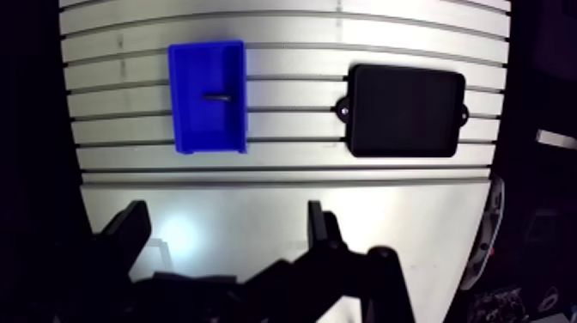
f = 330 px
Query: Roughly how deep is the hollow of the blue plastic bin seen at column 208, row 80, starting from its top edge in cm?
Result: Roughly 7.0 cm.
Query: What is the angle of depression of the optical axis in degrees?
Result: Roughly 71°.
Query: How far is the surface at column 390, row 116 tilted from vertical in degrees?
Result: Roughly 88°.
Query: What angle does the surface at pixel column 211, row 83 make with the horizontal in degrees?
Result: Roughly 2°.
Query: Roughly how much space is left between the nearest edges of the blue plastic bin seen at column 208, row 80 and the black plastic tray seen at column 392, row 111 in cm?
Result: Roughly 15.5 cm.
